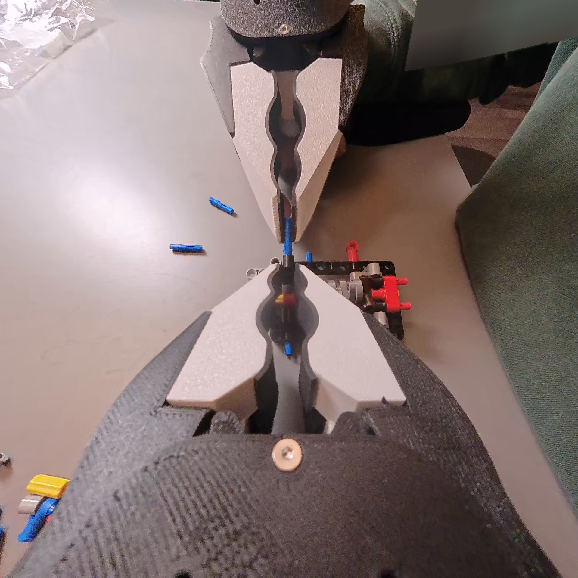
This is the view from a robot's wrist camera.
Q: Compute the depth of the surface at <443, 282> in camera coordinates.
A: It's about 7.7 inches away.
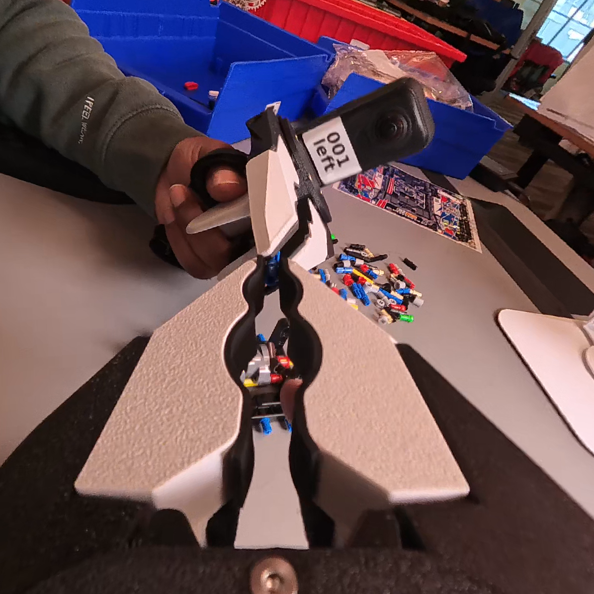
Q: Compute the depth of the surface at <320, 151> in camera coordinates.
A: It's about 11.2 inches away.
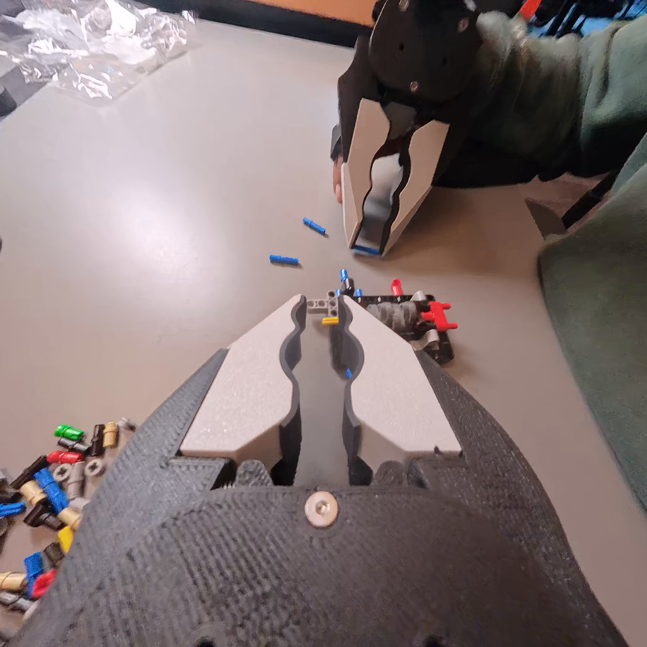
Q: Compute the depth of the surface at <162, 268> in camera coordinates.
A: It's about 8.3 inches away.
